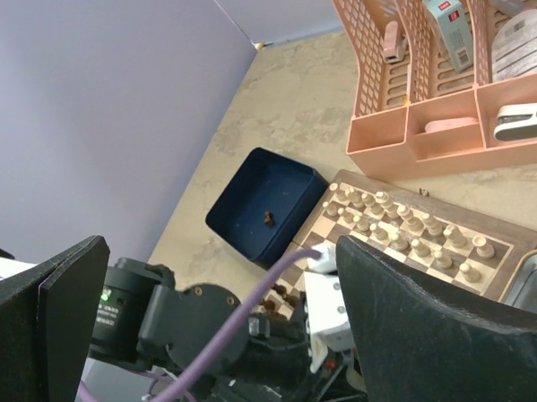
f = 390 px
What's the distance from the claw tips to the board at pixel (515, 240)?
0.419 meters
